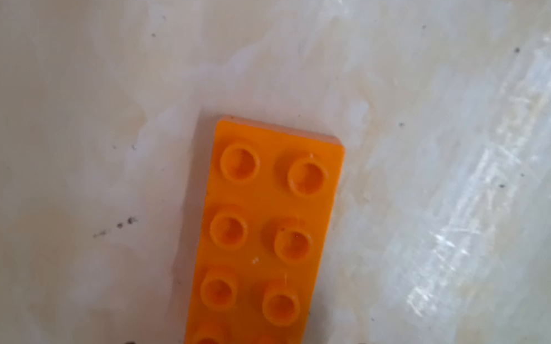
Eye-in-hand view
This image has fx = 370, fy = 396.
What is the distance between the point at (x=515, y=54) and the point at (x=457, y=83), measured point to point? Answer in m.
Approx. 0.014 m.
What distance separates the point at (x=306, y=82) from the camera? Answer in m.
Approx. 0.095 m.
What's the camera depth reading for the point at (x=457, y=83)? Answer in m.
Approx. 0.094 m.
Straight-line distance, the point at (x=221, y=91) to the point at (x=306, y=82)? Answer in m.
Approx. 0.022 m.
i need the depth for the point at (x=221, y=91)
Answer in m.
Approx. 0.096 m.
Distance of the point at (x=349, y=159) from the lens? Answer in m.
Approx. 0.100 m.
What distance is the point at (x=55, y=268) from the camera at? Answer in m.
Approx. 0.112 m.
